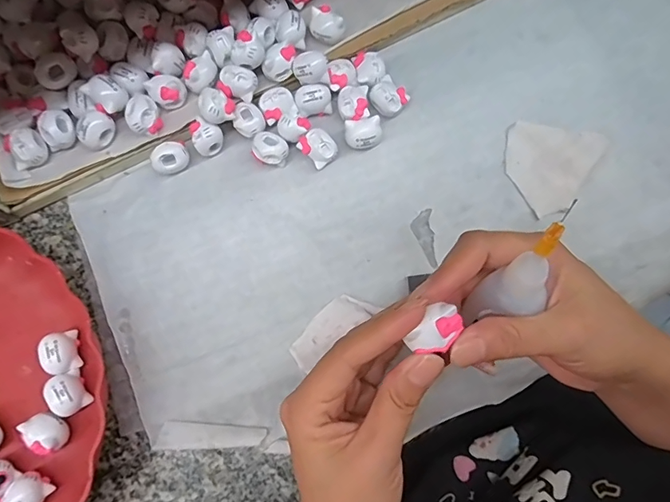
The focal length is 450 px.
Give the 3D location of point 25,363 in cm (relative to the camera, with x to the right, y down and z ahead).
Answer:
(-20.3, 7.4, 29.4)

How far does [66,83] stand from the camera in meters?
0.30

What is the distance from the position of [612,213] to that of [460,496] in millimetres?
234

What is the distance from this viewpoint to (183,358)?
29.5 centimetres

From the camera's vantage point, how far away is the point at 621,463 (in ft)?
0.85

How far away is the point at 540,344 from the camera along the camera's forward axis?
0.19 metres

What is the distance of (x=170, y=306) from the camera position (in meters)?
0.30

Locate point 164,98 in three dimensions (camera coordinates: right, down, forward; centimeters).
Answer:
(-11.5, -10.3, 30.3)

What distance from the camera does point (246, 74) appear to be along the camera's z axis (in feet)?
1.00

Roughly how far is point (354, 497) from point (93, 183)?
0.883 feet

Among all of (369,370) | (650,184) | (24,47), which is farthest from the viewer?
(650,184)

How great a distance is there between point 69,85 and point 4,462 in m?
0.24

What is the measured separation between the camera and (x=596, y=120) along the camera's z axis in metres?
0.33

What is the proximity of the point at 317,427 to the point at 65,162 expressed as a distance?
0.831 feet

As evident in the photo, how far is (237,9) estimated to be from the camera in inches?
12.52

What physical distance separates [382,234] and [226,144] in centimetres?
13.1

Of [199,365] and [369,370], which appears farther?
[199,365]

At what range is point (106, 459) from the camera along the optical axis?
28.4 centimetres

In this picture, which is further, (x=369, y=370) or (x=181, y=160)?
(x=181, y=160)

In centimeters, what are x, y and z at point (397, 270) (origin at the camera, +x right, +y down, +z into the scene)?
(4.3, 1.3, 30.6)

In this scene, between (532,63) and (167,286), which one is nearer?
(167,286)

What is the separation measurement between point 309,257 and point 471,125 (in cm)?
15.6

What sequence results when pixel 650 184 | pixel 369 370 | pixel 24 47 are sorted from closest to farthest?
pixel 369 370, pixel 24 47, pixel 650 184
